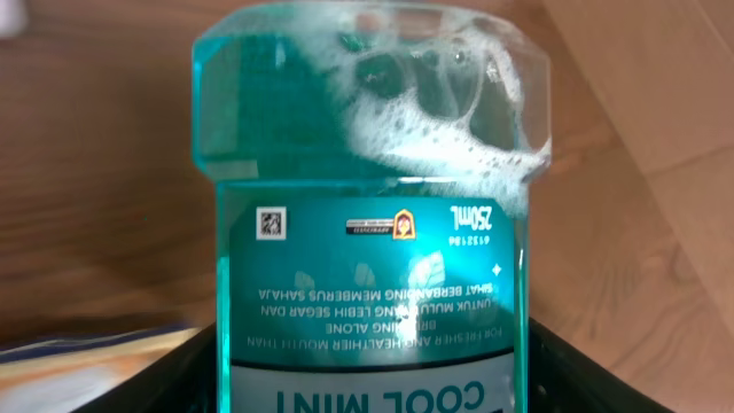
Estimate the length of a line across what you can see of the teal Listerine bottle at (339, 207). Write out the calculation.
True span ≈ 6.1 cm
Endpoints: (218, 207), (526, 207)
Span in the image = 526 - 218 = 308 px
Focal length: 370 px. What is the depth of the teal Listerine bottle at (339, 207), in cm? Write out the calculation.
Depth = focal length * true span / span in the image = 370 * 6.1 / 308 = 7.3 cm
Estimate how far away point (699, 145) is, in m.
0.573
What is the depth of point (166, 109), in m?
0.246
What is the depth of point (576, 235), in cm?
45.3
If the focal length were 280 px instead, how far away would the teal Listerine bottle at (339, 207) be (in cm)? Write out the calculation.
Depth = focal length * true span / span in the image = 280 * 6.1 / 308 = 5.5 cm
